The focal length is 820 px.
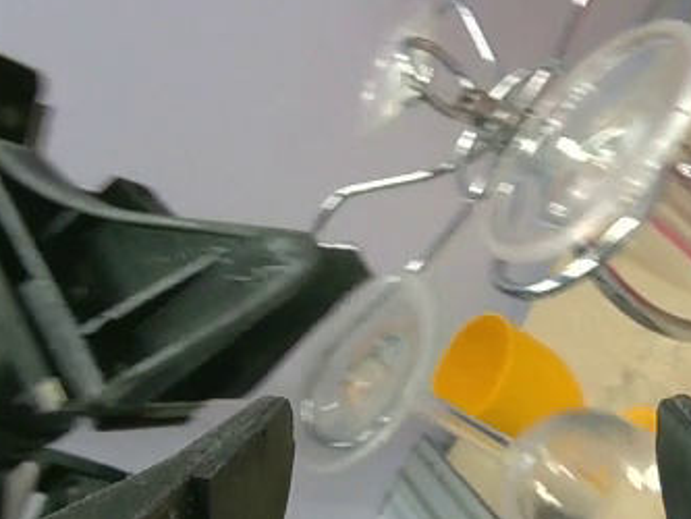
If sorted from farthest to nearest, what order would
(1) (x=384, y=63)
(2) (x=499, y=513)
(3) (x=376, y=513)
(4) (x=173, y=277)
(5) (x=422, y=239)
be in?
(3) (x=376, y=513)
(5) (x=422, y=239)
(2) (x=499, y=513)
(1) (x=384, y=63)
(4) (x=173, y=277)

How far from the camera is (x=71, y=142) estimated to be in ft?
2.376

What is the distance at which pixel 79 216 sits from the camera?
290 millimetres

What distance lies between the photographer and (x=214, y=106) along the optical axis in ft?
2.439

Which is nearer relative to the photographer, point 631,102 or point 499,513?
point 631,102

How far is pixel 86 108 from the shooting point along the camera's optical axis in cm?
72.3

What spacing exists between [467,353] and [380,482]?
0.352 meters

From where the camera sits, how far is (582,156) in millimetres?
200

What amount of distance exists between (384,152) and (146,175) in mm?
212

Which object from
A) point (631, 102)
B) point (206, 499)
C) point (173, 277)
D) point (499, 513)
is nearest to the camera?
point (206, 499)

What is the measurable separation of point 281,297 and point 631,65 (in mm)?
125

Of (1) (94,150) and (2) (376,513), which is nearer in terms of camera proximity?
(1) (94,150)

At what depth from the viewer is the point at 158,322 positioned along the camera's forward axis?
10.77 inches

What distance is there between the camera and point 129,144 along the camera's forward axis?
2.416ft

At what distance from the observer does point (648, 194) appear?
0.172m

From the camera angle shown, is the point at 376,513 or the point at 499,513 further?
the point at 376,513

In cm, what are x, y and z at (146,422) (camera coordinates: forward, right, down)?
(28.7, -6.7, 5.6)

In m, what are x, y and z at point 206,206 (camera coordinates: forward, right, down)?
(0.760, -0.120, -0.045)

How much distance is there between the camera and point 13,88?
33.1cm

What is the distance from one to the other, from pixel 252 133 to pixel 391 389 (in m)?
0.531

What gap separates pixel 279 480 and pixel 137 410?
0.147 meters

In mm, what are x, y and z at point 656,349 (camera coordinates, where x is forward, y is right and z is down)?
(624, 249, 72)

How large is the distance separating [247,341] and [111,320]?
45mm
